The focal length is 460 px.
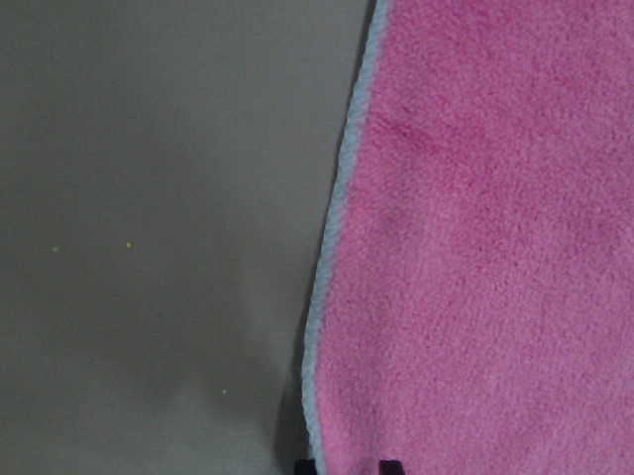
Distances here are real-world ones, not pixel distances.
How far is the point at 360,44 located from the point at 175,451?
5.72 inches

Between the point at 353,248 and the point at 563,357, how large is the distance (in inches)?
3.70

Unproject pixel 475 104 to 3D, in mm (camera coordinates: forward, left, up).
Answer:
(153, -52, 45)

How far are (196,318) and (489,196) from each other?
0.350 feet

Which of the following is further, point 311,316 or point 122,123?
point 311,316

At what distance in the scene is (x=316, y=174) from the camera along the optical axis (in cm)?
14.8

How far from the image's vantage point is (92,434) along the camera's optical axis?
0.146m

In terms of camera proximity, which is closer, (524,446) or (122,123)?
(122,123)

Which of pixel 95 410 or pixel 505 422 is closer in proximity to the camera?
pixel 95 410

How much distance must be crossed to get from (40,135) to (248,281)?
7.3 cm

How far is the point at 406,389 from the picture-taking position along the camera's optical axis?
0.162 metres

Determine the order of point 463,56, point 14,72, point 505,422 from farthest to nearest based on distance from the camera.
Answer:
point 505,422, point 463,56, point 14,72

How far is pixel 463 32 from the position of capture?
0.149m

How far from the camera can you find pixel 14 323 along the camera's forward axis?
0.444 feet

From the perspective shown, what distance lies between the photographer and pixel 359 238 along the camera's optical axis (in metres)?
0.152

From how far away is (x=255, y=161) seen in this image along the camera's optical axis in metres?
0.143

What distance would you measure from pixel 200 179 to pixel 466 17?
10.0 cm

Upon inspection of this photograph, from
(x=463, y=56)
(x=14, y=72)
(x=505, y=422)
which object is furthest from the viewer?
(x=505, y=422)

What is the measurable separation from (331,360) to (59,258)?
0.298ft

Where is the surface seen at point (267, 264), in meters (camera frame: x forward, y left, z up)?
(0.149, 0.016, -0.008)

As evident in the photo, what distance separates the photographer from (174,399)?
0.150 m

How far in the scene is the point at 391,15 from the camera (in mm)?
144

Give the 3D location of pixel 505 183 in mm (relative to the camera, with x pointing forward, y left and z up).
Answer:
(159, -65, 19)
